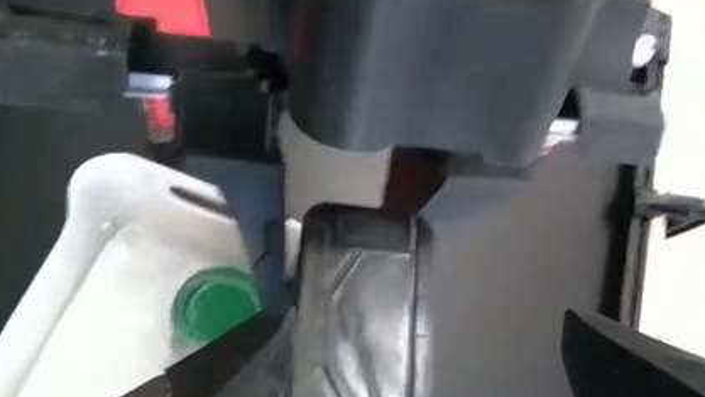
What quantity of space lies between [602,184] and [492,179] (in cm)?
36.8

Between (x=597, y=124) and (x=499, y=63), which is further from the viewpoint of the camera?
(x=597, y=124)

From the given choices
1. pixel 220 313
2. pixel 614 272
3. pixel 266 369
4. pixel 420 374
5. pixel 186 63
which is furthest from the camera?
pixel 614 272

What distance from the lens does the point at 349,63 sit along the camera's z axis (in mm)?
88

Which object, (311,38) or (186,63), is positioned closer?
(311,38)

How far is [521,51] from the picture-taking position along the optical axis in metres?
0.09

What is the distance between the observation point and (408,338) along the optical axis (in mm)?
117

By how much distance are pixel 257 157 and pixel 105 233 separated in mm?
250

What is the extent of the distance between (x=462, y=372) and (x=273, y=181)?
28.4cm

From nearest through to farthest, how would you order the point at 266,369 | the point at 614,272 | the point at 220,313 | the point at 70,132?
1. the point at 266,369
2. the point at 220,313
3. the point at 70,132
4. the point at 614,272

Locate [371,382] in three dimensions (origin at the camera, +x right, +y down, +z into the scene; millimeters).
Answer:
(4, 39, 112)

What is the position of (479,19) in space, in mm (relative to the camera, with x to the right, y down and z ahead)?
(20, -27, 85)

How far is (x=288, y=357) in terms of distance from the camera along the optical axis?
9.8cm

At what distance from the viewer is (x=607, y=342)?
8.4 cm

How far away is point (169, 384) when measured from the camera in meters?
0.07

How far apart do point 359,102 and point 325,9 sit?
0.01m

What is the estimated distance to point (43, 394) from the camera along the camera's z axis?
12.45 inches

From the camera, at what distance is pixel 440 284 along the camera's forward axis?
15.79 inches

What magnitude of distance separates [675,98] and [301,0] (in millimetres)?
619

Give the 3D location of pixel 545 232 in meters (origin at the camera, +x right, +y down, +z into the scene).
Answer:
(0.159, 0.028, 0.439)

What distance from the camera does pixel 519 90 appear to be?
92 millimetres

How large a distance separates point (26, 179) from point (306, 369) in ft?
1.07
